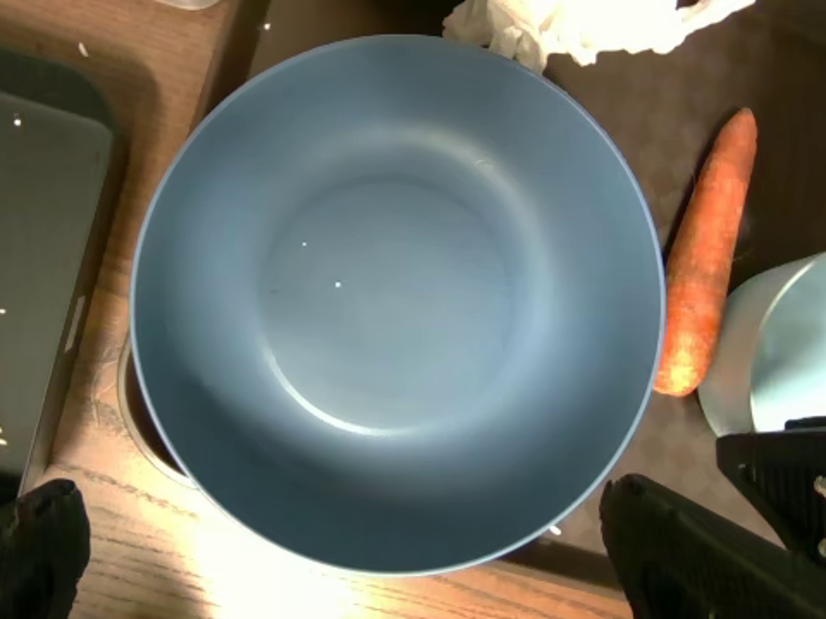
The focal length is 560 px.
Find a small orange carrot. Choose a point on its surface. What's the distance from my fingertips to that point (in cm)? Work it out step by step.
Where the fingertips would meet: at (335, 508), depth ≈ 9.5 cm
Small orange carrot: at (699, 267), depth ≈ 24.4 cm
Forward = object depth - fingertip depth = 24.4 - 9.5 = 14.9 cm
Right of the fingertips ≈ 15.9 cm
Down from the fingertips ≈ -5.3 cm
Straight-line distance = √(forward² + right² + down²) = √(14.9² + 15.9² + (-5.3)²) = 22.4 cm
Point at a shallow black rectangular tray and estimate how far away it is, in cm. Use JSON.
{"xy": [33, 191], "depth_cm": 23.8}
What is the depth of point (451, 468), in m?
0.248
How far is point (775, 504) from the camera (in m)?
0.202
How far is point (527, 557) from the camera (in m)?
0.264
